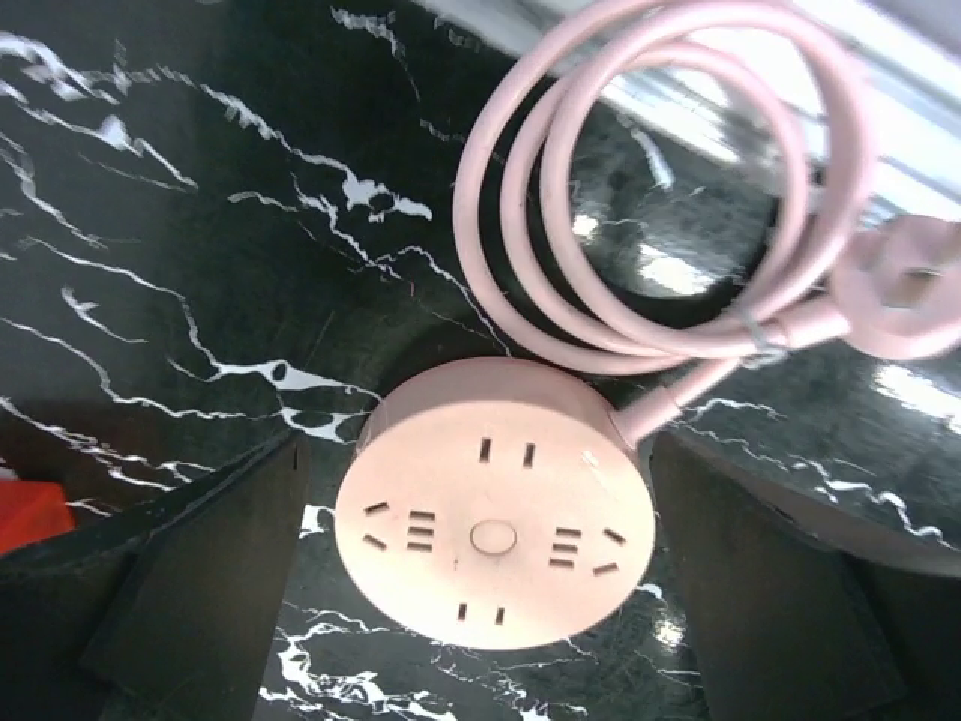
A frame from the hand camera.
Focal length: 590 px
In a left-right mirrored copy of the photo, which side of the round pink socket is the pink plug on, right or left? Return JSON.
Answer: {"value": "left"}
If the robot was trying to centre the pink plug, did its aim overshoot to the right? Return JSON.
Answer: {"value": "no"}
